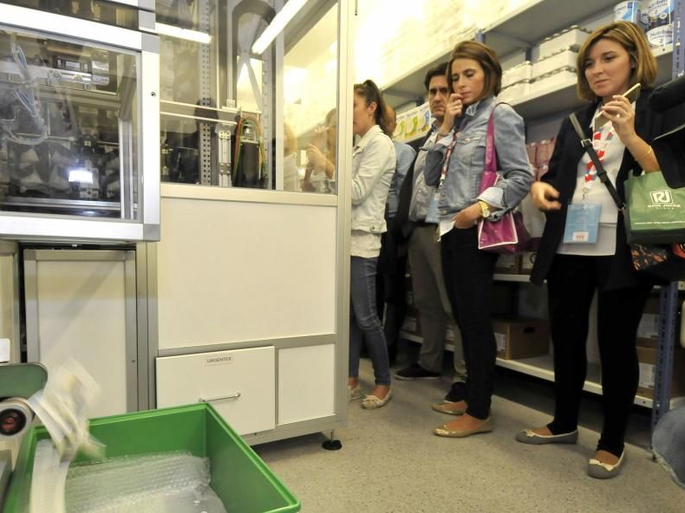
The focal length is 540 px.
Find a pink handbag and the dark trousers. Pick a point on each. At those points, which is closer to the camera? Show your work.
Pink handbag: at (509, 221), depth ≈ 209.7 cm
Dark trousers: at (611, 343), depth ≈ 188.8 cm
Depths: 188.8 < 209.7
Answer: dark trousers
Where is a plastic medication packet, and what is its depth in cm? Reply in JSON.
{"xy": [59, 457], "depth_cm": 96.4}
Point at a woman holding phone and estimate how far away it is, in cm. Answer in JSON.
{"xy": [596, 237], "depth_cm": 191.7}
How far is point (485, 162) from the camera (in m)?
2.183
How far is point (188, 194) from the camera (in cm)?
178.6
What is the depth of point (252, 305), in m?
1.945
